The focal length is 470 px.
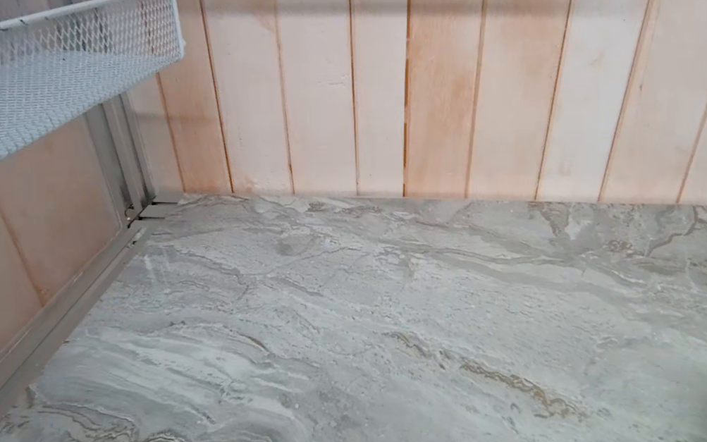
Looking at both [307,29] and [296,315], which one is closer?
[296,315]

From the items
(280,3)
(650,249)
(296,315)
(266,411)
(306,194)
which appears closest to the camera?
(266,411)

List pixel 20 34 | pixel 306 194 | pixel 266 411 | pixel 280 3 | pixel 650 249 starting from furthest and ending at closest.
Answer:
1. pixel 306 194
2. pixel 280 3
3. pixel 650 249
4. pixel 266 411
5. pixel 20 34

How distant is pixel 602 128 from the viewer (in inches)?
17.10

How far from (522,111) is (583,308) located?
0.642 feet

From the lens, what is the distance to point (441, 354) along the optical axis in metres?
0.29

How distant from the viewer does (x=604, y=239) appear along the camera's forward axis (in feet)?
1.23

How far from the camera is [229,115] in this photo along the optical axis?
47.7 centimetres

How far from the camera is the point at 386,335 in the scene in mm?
303

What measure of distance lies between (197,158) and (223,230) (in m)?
0.11

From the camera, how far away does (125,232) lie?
43.4cm

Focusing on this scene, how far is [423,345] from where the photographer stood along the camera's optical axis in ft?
0.96

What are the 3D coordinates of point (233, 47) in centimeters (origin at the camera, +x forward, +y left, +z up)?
(44.7, 10.8, 14.7)

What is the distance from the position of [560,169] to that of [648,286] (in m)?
0.16

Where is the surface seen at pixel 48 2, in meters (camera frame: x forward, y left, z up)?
(0.389, 0.236, 0.158)

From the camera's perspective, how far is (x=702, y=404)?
244 mm

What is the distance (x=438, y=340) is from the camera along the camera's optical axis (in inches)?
11.62

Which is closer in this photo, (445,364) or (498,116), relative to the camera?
(445,364)

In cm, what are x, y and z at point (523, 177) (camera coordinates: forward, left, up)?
(46.1, -16.9, 3.9)

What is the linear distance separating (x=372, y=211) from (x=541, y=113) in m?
0.18

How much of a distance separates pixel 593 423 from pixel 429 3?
12.90 inches

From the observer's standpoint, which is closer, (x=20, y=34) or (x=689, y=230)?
(x=20, y=34)

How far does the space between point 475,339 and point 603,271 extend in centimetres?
12.4
